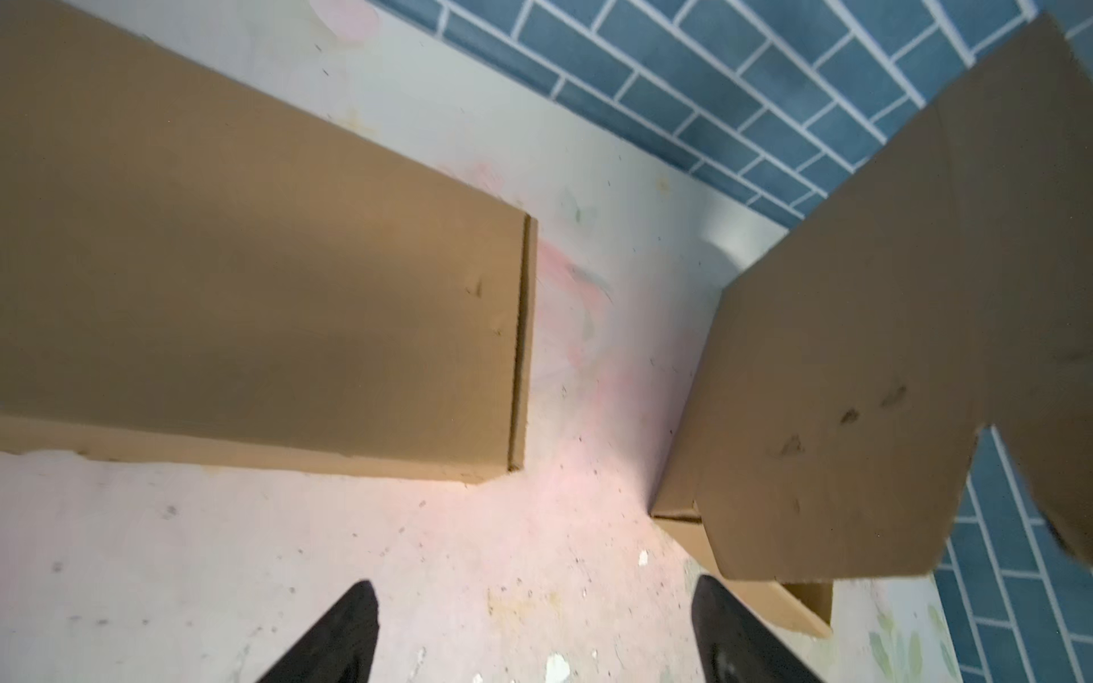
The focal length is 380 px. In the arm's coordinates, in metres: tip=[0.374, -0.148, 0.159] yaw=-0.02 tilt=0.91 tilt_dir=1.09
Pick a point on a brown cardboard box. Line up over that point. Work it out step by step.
Brown cardboard box: pixel (267, 300)
Spot straight below the gripper: (395, 547)
Error right in the image ≈ -0.077 m
Error up in the image ≈ 0.102 m
Image right, in the arm's axes = (cos(yaw), sin(yaw)) = (cos(-0.02), sin(-0.02)) = (1.000, -0.020)
Image up, in the arm's axes = (-sin(yaw), cos(yaw)) = (0.020, 1.000)
Move = error right · image right + error up · image up = -0.077 · (1.000, -0.020) + 0.102 · (0.020, 1.000) = (-0.075, 0.104) m
Target = tip + move = (0.374, -0.148) + (-0.075, 0.104) = (0.299, -0.044) m
Length of the move = √((-0.075)² + 0.104²) = 0.128 m
Already lined up (within 0.02 m)? 0.128 ≥ 0.02, so no
